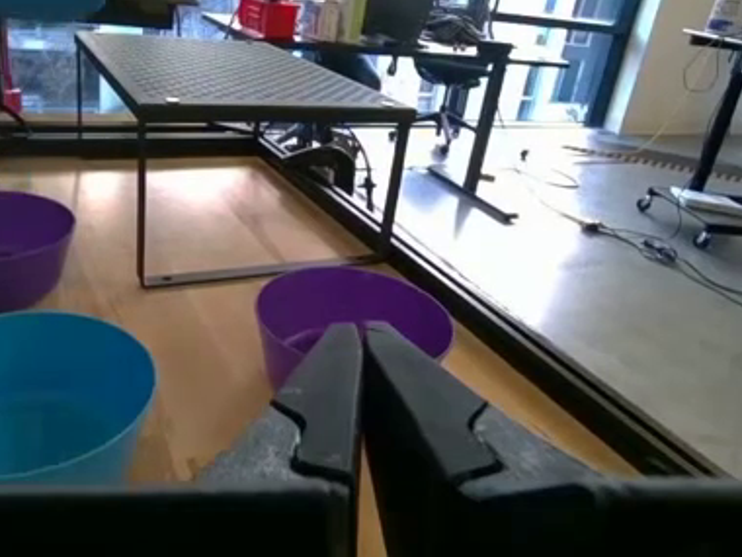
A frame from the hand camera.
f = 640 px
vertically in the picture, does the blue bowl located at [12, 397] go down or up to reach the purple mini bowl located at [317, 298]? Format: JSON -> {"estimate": "up"}
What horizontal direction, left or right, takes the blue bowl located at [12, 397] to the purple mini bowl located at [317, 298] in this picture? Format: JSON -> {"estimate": "right"}
